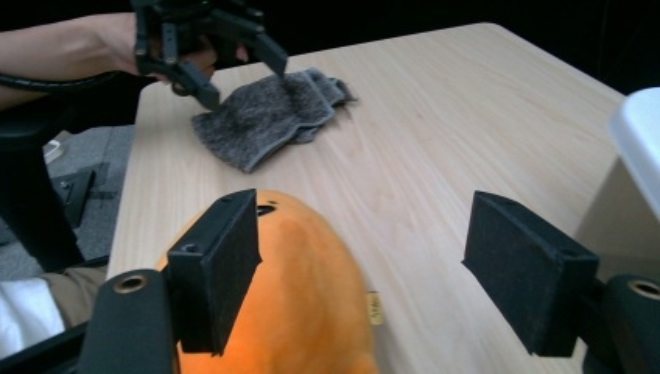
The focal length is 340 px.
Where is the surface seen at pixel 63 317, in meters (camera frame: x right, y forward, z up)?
(-0.264, 0.332, -0.128)

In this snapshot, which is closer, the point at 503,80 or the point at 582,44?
the point at 503,80

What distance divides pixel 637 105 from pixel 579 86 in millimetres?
325

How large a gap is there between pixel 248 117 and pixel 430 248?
0.24 m

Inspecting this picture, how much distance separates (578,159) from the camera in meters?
0.35

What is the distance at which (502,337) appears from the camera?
0.23m

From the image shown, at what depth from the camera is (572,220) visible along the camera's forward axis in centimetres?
29.4

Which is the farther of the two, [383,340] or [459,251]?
[459,251]

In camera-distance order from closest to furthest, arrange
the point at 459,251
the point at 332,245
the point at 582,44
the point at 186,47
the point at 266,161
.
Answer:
the point at 332,245
the point at 459,251
the point at 186,47
the point at 266,161
the point at 582,44

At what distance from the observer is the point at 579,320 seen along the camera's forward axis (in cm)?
6.9

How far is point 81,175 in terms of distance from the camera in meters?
1.36

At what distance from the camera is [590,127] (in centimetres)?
38.4

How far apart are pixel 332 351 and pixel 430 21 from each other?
4.197 feet

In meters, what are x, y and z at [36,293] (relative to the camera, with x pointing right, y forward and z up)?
(-0.300, 0.344, -0.109)

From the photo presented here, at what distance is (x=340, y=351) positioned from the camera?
15.4cm

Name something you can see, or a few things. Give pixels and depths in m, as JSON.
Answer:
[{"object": "plush", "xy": [287, 304], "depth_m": 0.151}]

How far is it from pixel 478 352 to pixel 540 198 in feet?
0.54

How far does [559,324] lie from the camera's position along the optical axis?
0.231 ft
